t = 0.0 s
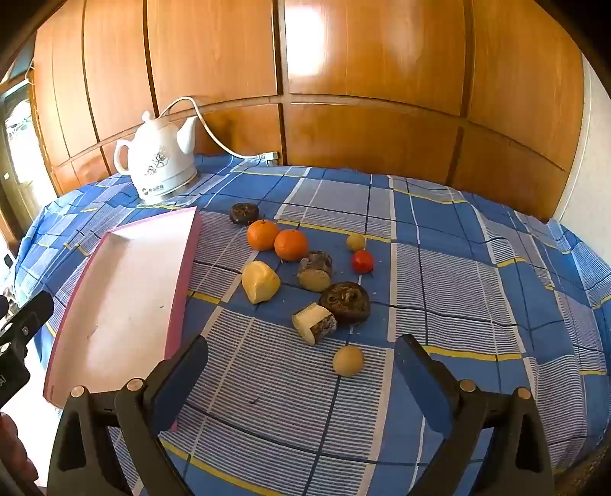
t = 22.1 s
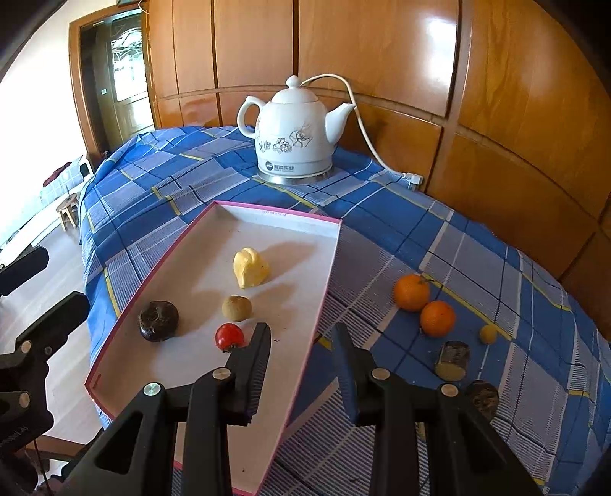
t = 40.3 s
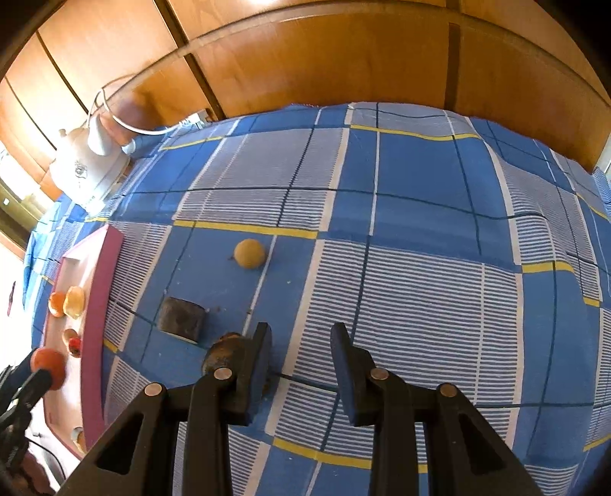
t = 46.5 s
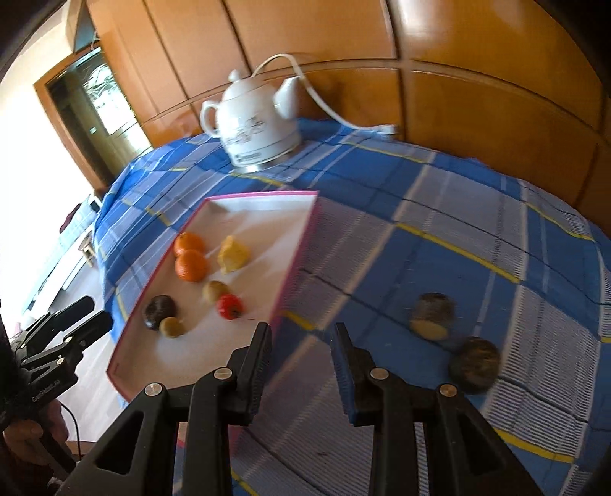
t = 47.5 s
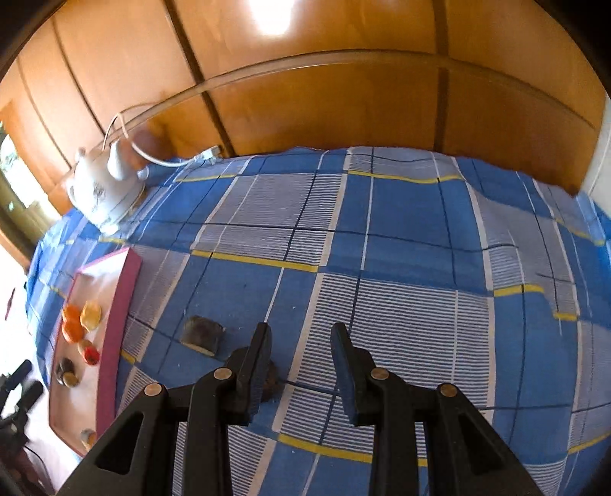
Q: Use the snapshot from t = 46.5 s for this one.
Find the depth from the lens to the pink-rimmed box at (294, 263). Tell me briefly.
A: Its depth is about 0.224 metres.
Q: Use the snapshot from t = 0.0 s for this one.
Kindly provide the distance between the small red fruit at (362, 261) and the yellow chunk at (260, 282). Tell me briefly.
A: It comes to 0.116 metres.
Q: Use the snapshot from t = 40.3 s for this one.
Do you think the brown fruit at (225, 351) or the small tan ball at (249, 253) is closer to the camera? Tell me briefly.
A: The brown fruit is closer.
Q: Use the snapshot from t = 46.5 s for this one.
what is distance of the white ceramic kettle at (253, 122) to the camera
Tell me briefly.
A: About 0.338 metres.
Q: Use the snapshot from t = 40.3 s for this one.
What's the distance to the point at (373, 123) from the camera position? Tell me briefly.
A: Around 0.238 metres.
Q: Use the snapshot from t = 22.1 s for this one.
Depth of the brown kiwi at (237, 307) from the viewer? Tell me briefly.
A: Its depth is about 0.210 metres.
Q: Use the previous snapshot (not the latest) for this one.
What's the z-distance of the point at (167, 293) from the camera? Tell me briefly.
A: The depth is 0.277 metres.
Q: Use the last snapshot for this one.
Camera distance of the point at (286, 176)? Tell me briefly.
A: Roughly 0.325 metres.
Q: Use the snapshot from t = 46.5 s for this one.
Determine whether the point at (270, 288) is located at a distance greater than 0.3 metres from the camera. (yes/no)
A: no
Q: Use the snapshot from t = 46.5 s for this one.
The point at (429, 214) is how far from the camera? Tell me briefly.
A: The point at (429, 214) sits about 0.256 metres away.
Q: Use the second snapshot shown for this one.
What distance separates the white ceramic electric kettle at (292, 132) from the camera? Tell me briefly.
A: Somewhere near 0.341 metres.
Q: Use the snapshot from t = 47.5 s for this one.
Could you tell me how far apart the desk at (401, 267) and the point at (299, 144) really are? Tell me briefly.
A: roughly 0.294 metres
